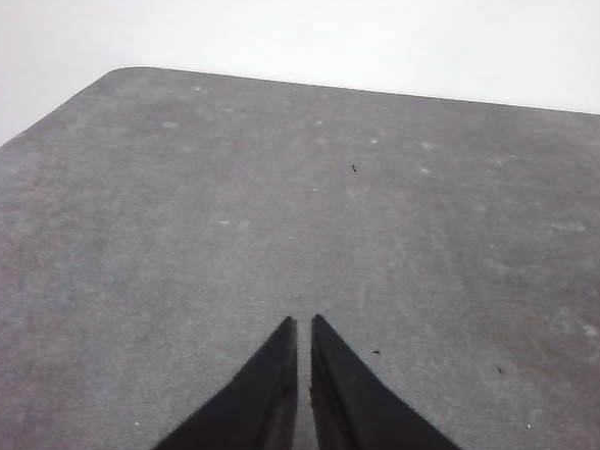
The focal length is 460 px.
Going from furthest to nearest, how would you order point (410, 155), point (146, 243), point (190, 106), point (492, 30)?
point (492, 30), point (190, 106), point (410, 155), point (146, 243)

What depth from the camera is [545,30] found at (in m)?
0.664

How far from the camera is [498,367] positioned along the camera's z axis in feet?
0.904

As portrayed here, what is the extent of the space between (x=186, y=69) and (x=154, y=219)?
414mm

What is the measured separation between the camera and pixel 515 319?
0.311m

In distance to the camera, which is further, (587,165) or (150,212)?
(587,165)

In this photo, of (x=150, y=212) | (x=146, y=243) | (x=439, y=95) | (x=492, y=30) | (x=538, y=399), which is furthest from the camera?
(x=439, y=95)

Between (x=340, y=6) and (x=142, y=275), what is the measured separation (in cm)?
50.9

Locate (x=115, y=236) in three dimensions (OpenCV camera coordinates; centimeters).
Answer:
(-13.7, 0.8, 34.9)

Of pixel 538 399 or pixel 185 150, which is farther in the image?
pixel 185 150

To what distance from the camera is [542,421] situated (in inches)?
9.72

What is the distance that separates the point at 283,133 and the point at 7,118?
496 millimetres

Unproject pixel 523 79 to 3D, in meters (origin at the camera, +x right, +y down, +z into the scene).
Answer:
(0.342, -0.223, 0.705)

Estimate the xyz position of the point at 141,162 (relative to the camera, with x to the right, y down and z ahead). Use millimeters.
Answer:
(-153, -60, 450)

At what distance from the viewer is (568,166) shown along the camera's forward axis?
1.766 feet

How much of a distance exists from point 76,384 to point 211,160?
0.893 ft

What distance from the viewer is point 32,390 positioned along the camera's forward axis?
0.236 metres

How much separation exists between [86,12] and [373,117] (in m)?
0.436

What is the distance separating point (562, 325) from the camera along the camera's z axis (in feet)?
1.023

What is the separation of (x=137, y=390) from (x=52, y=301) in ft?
0.297

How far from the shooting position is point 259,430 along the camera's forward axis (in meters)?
0.074

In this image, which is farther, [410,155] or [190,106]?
[190,106]

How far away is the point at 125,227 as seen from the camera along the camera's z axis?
0.360 meters
